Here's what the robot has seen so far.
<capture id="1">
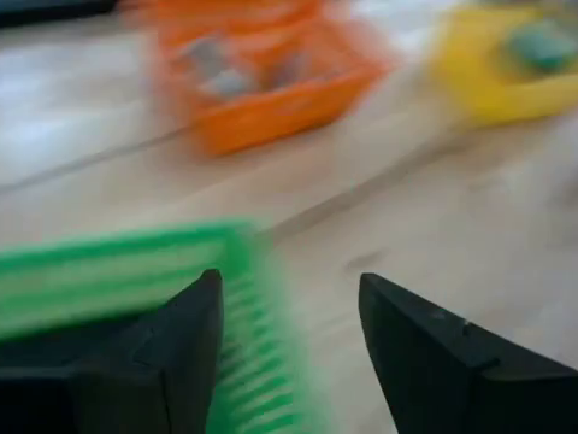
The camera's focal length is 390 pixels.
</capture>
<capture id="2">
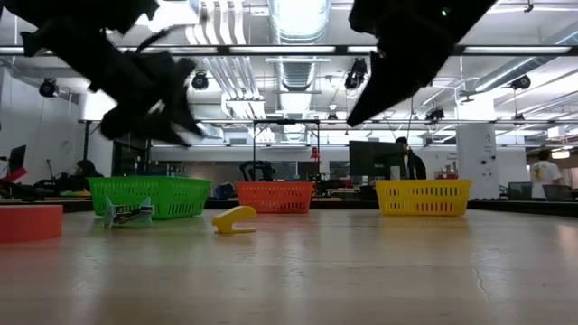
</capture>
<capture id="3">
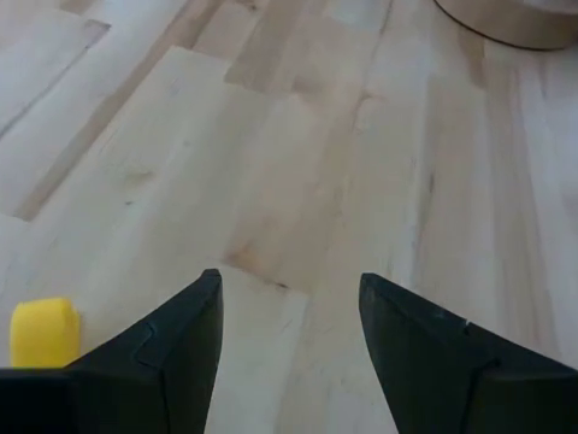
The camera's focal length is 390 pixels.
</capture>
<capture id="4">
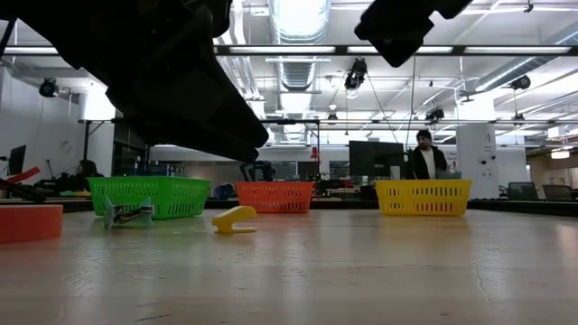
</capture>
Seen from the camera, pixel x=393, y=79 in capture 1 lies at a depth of 364 mm.
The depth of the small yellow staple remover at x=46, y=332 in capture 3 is 123 mm.
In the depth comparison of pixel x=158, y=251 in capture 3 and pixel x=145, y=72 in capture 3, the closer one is pixel x=158, y=251 in capture 3.
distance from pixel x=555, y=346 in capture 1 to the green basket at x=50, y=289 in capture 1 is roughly 282 mm
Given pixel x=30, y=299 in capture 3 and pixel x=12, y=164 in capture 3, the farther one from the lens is pixel x=12, y=164 in capture 3.
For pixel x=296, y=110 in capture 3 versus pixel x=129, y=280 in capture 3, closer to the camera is pixel x=129, y=280 in capture 3.
